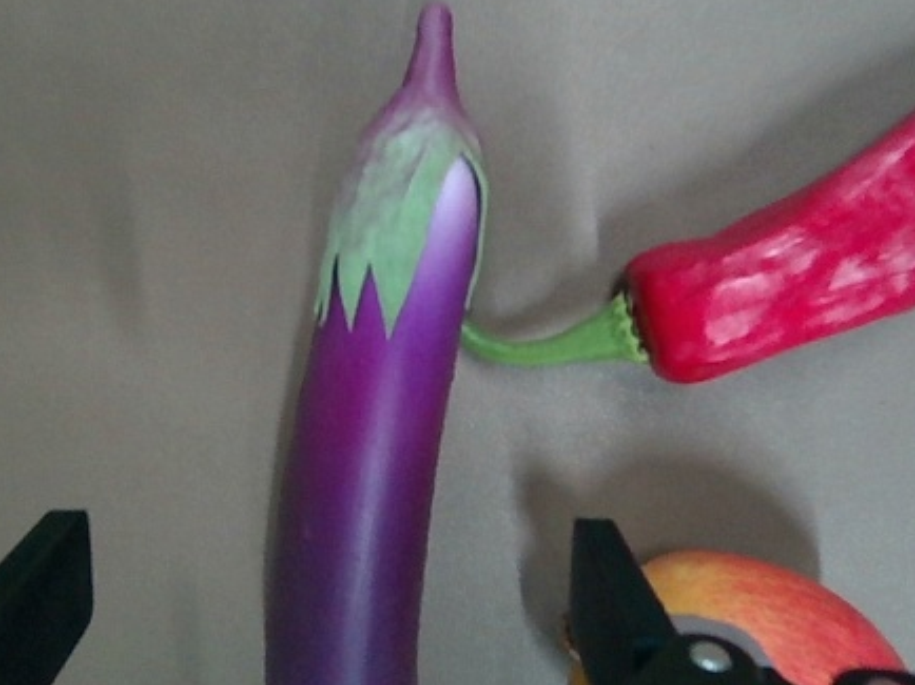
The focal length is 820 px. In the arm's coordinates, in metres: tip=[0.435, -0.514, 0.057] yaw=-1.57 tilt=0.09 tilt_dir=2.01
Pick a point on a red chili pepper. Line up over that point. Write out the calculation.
Red chili pepper: at (867, 243)
Going straight down, the gripper lands at: (345, 522)
Error right in the image ≈ 0.117 m
Error up in the image ≈ 0.060 m
Image right, in the arm's axes = (cos(yaw), sin(yaw)) = (cos(-1.57), sin(-1.57)) = (0.001, -1.000)
Image up, in the arm's axes = (-sin(yaw), cos(yaw)) = (1.000, 0.001)
Move = error right × image right + error up × image up = 0.117 × (0.001, -1.000) + 0.060 × (1.000, 0.001) = (0.060, -0.117) m
New position = tip + move = (0.435, -0.514) + (0.060, -0.117) = (0.495, -0.631) m
Length of the move = √(0.060² + (-0.117)²) = 0.131 m
Lined up before moving (within 0.02 m)? 0.131 ≥ 0.02, so no
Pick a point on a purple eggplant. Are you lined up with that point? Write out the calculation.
Purple eggplant: at (407, 222)
Going straight down, the gripper lands at: (345, 522)
Error right in the image ≈ 0.016 m
Error up in the image ≈ 0.067 m
Image right, in the arm's axes = (cos(yaw), sin(yaw)) = (cos(-1.57), sin(-1.57)) = (0.001, -1.000)
Image up, in the arm's axes = (-sin(yaw), cos(yaw)) = (1.000, 0.001)
Move = error right × image right + error up × image up = 0.016 × (0.001, -1.000) + 0.067 × (1.000, 0.001) = (0.067, -0.016) m
New position = tip + move = (0.435, -0.514) + (0.067, -0.016) = (0.502, -0.530) m
Length of the move = √(0.067² + (-0.016)²) = 0.069 m
Lined up (within 0.02 m)? 0.069 ≥ 0.02, so no
